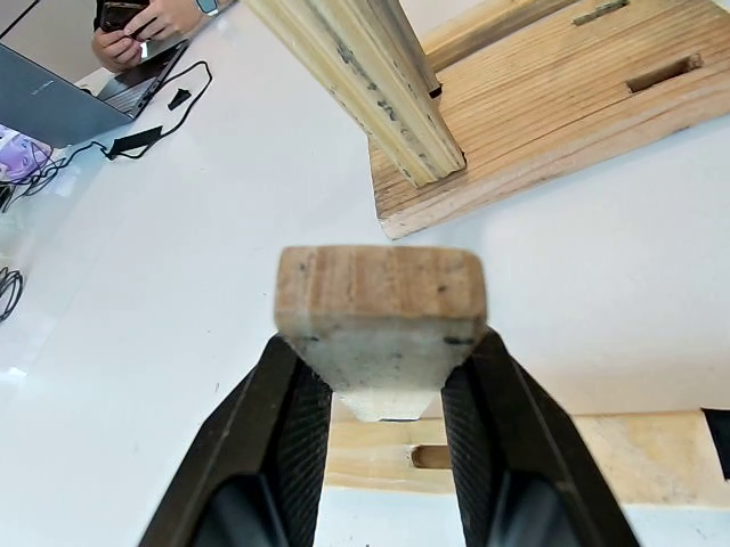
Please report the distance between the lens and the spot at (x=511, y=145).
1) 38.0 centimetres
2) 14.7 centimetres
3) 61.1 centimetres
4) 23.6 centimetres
4
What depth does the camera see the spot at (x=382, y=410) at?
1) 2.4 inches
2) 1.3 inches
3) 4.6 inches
3
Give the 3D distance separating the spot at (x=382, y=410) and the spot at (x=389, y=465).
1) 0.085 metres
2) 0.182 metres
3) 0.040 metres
1
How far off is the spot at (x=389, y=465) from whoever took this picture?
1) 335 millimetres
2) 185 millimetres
2
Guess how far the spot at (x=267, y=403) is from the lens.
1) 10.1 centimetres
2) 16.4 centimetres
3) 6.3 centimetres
3
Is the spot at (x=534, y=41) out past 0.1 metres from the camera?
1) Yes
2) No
1
